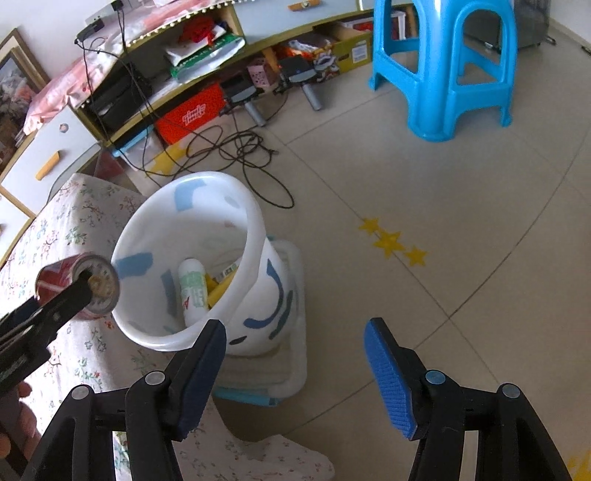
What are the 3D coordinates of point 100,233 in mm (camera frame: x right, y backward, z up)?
(-275, -291, 21)

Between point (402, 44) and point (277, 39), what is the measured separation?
38.4 centimetres

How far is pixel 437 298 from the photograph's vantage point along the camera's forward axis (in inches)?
16.36

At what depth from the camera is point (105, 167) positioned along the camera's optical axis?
432 millimetres

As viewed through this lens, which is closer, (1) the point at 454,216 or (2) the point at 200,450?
(2) the point at 200,450

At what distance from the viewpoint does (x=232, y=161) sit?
2.212ft

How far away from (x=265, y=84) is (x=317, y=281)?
0.708m

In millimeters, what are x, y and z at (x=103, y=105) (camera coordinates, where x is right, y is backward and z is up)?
(-538, -501, 401)

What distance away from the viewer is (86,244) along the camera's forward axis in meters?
0.263

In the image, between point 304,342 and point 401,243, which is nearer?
point 304,342

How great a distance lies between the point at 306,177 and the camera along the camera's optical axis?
596mm

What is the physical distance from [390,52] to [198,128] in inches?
26.31

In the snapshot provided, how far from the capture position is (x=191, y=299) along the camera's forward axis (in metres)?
0.300

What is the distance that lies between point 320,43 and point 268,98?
26.4cm

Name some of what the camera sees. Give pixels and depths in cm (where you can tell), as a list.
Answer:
- white bottle (192, 285): 31.6 cm
- can (55, 278)
- floor (443, 222): 47.1 cm
- bin (255, 229): 21.2 cm

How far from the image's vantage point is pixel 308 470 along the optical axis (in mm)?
234

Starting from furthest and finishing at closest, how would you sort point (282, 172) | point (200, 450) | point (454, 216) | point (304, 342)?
point (282, 172) > point (454, 216) > point (304, 342) > point (200, 450)

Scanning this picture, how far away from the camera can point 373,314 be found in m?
0.435
